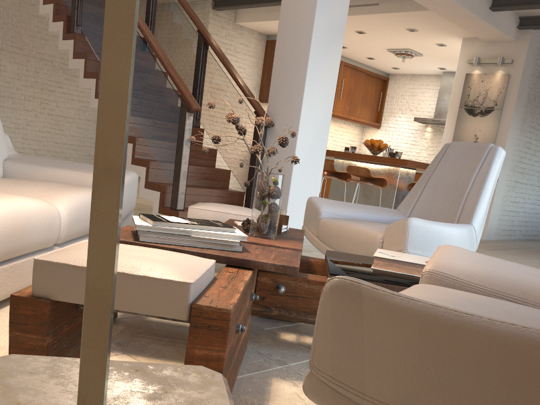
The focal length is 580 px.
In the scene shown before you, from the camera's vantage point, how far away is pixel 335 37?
18.7ft

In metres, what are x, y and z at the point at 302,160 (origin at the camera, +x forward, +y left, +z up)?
(5.65, -0.30, 0.39)

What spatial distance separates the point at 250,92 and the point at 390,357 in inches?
203

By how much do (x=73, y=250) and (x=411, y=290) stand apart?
91cm

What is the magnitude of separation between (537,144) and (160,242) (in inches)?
338

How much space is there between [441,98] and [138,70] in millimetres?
7701

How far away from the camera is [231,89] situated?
20.1 feet

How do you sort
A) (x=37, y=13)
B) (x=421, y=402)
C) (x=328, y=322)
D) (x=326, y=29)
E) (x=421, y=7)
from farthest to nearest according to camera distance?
(x=37, y=13)
(x=421, y=7)
(x=326, y=29)
(x=328, y=322)
(x=421, y=402)

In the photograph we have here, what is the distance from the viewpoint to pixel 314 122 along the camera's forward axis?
18.6 feet

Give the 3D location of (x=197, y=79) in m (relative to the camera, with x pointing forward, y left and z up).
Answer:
(6.44, 0.77, 1.27)

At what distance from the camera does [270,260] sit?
6.58 feet

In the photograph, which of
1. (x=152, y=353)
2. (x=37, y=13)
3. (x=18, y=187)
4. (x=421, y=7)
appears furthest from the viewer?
(x=37, y=13)

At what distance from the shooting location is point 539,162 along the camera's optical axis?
945 cm

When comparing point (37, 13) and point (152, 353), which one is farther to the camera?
point (37, 13)

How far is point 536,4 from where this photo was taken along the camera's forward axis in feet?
24.0

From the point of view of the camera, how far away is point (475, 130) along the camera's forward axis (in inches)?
343

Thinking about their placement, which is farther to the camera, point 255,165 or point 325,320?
point 255,165

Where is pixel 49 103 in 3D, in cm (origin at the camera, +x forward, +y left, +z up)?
(988, 358, 157)

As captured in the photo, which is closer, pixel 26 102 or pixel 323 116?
pixel 323 116

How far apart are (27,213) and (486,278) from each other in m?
1.72

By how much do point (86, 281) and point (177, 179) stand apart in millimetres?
4901

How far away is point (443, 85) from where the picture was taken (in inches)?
466

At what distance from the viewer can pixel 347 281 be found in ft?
3.43
